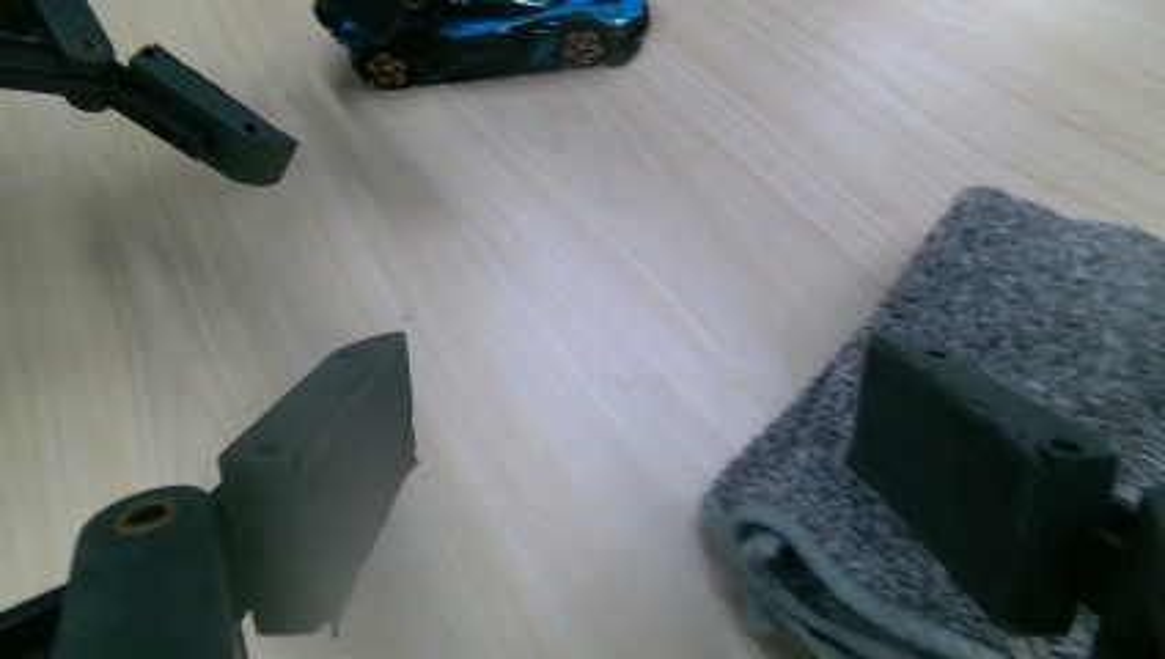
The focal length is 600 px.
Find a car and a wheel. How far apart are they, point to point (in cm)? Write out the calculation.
Car: pixel (419, 42), depth ≈ 26.5 cm
Wheel: pixel (386, 72), depth ≈ 27.6 cm
Offset across the image ≈ 2.0 cm
Depth offset = 27.6 - 26.5 = 1.1 cm
Distance = √(offset across the image² + depth offset²) = √(2.0² + 1.1²) = 2.3 cm
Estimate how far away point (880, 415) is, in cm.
9.0
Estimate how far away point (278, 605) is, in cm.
6.6
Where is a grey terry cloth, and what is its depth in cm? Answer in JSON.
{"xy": [1028, 289], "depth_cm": 15.5}
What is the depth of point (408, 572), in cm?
16.9
